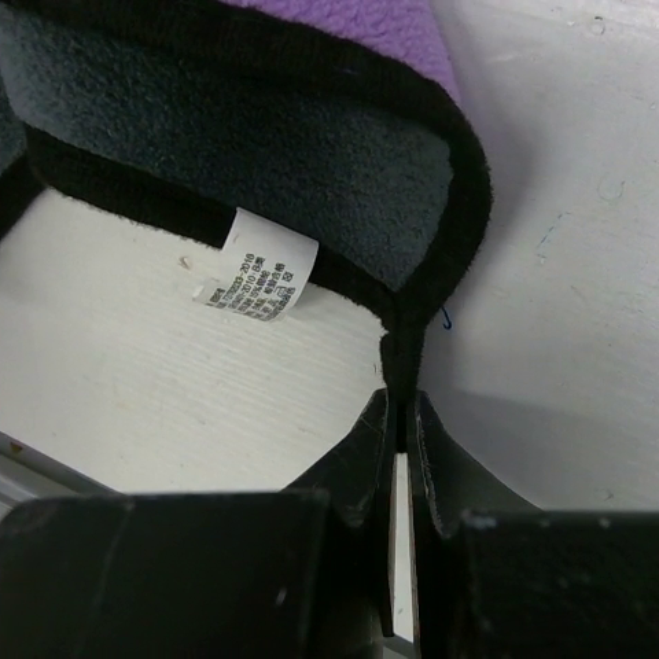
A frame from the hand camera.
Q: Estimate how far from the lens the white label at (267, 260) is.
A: 122 millimetres
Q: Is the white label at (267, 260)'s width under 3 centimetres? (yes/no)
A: Yes
